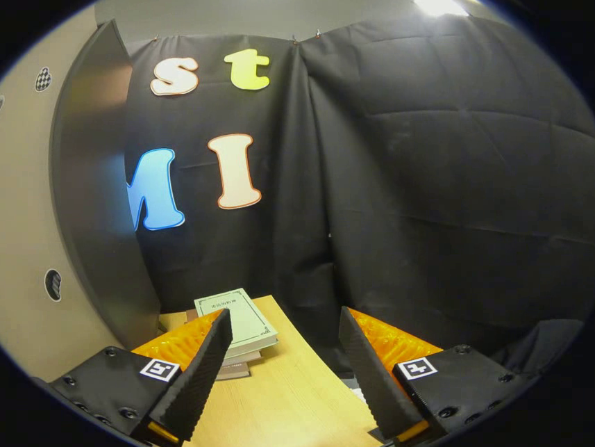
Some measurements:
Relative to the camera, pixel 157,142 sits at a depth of 58.0 cm.
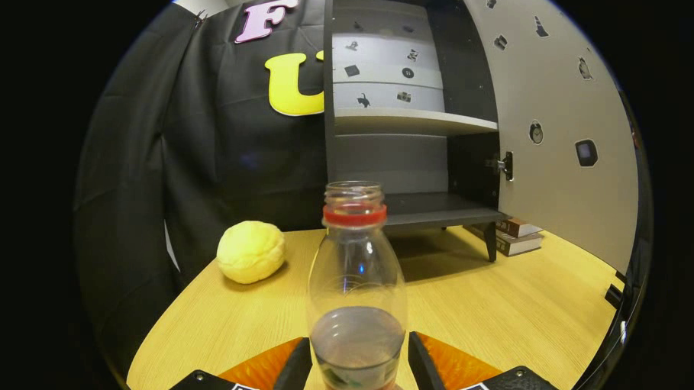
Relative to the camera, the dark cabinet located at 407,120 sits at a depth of 42.4 cm.
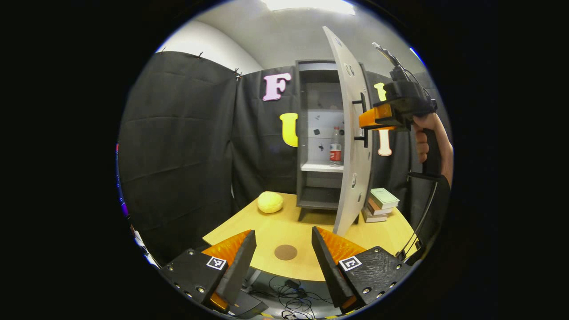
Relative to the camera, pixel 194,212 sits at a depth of 97.0 cm.
